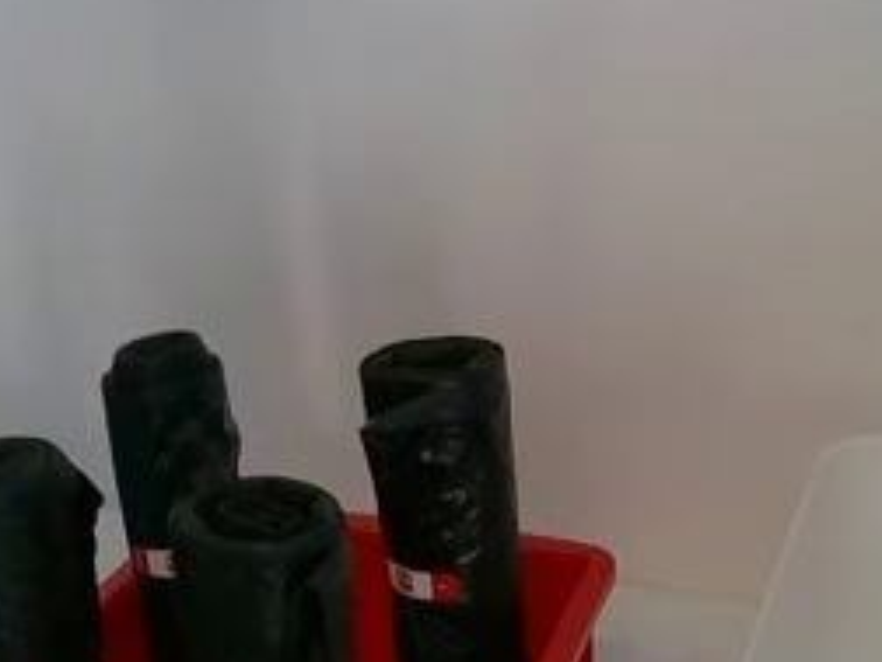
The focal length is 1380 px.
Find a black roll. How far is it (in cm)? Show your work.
Location: (435, 394)
Edge pixels: (392, 568), (514, 559)
Apparent span = √((514 - 392)² + (568 - 559)²) = 122 px
Real span ≈ 4.0 cm
Distance from the camera = focal length · real span / apparent span = 1380 · 4.0 / 122 = 45.2 cm
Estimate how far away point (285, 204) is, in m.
0.607
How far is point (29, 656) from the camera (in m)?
0.373
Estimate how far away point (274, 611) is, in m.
0.337
